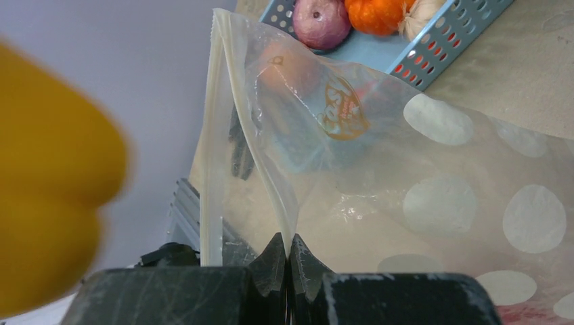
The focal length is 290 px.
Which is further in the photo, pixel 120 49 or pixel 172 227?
pixel 172 227

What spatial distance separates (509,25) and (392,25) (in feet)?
0.328

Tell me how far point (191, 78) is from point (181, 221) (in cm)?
31.5

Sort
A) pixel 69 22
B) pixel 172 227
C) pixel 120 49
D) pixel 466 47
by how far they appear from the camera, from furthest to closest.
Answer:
pixel 172 227 > pixel 120 49 > pixel 69 22 > pixel 466 47

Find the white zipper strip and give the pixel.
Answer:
(211,135)

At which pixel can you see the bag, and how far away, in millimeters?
[433,170], 260 millimeters

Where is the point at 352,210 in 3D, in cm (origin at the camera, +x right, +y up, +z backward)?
(5.7, -4.2, -27.4)

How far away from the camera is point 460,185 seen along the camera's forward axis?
24.9 centimetres

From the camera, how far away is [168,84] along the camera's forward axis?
0.597 meters

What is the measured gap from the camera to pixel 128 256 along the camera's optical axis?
68.5 cm

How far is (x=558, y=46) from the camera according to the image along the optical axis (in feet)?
0.753

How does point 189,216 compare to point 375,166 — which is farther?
point 189,216

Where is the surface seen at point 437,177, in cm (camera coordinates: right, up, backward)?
(12.8, -1.0, -25.7)

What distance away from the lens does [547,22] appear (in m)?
0.236

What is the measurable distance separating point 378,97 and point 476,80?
0.093 meters

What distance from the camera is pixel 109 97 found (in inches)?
21.28

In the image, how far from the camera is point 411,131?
0.896 feet

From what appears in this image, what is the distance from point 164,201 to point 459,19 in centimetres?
66.3

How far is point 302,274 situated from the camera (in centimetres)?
8.7
